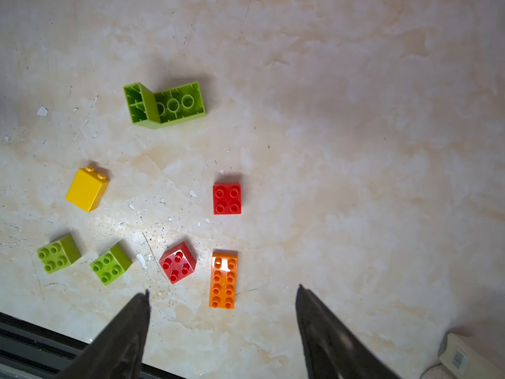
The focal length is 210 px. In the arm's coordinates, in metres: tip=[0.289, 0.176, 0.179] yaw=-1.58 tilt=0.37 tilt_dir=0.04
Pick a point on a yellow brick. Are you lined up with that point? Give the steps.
Yellow brick: at (89, 184)
Going straight down, the gripper lands at: (225, 216)
Offset right in the picture ≈ -0.157 m
Offset up in the picture ≈ 0.033 m
Picture right, in the arm's axes = (cos(yaw), sin(yaw)) = (cos(-1.58), sin(-1.58)) = (-0.009, -1.000)
Picture up, in the arm's axes = (-sin(yaw), cos(yaw)) = (1.000, -0.009)
Move = offset right * picture right + offset up * picture up = -0.157 * (-0.009, -1.000) + 0.033 * (1.000, -0.009) = (0.034, 0.157) m
Goal = tip + move = (0.289, 0.176) + (0.034, 0.157) = (0.323, 0.333) m
Length of the move = sqrt(0.034^2 + 0.157^2) = 0.161 m
Lined up (within 0.02 m)? 0.161 >= 0.02, so no
